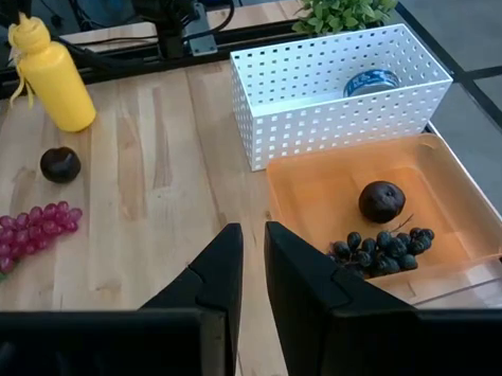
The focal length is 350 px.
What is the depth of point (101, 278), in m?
0.459
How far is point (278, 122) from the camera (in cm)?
46.2
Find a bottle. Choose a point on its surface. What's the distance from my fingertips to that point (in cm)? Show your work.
Where the fingertips would meet: pixel (260, 242), depth ≈ 10.9 cm
Bottle: pixel (43, 63), depth ≈ 48.9 cm
Ahead = object depth − fingertip depth = 48.9 − 10.9 = 38.0 cm
Right of the fingertips ≈ -27.3 cm
Down from the fingertips ≈ -19.1 cm
Straight-line distance = √(ahead² + right² + down²) = √(38.0² + (-27.3)² + (-19.1)²) = 50.5 cm
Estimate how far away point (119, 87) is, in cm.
67.6
